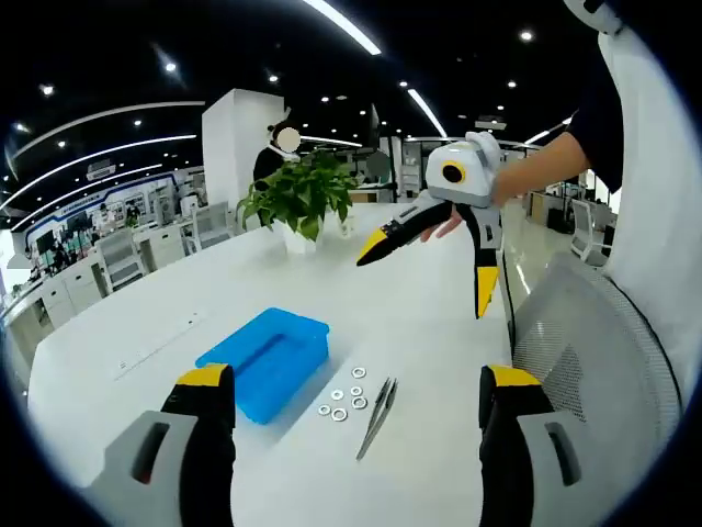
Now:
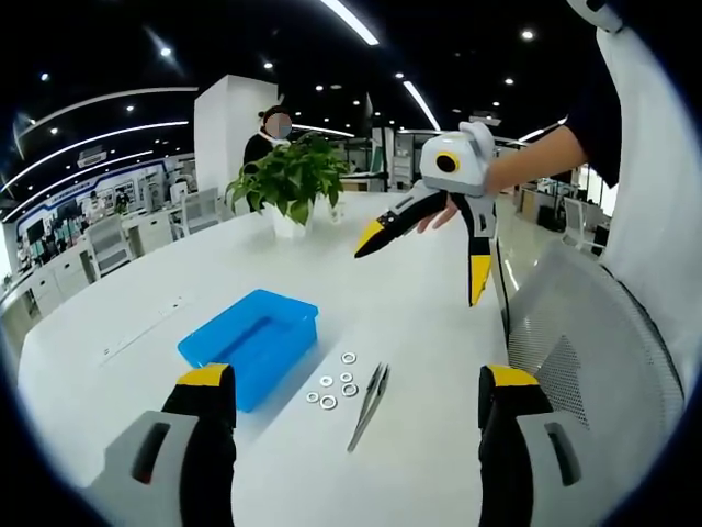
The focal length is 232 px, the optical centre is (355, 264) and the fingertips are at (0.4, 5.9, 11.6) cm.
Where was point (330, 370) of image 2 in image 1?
[341, 384]
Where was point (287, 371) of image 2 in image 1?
[300, 386]
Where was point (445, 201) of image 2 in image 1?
[450, 211]
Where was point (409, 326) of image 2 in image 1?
[417, 341]
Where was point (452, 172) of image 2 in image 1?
[458, 183]
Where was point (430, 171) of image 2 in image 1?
[436, 182]
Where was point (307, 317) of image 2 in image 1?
[319, 335]
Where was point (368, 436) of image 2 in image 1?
[376, 446]
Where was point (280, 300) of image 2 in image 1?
[293, 318]
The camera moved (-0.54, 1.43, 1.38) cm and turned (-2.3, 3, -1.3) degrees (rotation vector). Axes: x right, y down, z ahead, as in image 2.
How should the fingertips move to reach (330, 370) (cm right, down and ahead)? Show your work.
Same point in image 1: (341, 384)
Lens distortion: small
Without the rotation = (341, 384) rotated by (2.3, -3, 1.3) degrees = (327, 372)
Disparity in x = 327 - 330 = -3 px, too small to triangulate
Estimated depth ≈ 26.4 cm
Right of the camera ≈ -3.1 cm
Down from the camera ≈ 13.1 cm
Offset = (right, down, depth) - fingertips = (-3.1, 13.1, 26.4) - (0.4, 5.9, 11.6) = (-3.5, 7.2, 14.8) cm
If I closed now, would that point be between the fingertips? no
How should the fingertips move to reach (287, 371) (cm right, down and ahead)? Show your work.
Same point in image 1: (300, 386)
Lens distortion: too large to triangulate
Estimated depth ≈ 25.9 cm
Right of the camera ≈ -8.5 cm
Down from the camera ≈ 13.4 cm
Offset = (right, down, depth) - fingertips = (-8.5, 13.4, 25.9) - (0.4, 5.9, 11.6) = (-8.9, 7.5, 14.3) cm
If I closed now, would that point be between the fingertips? no
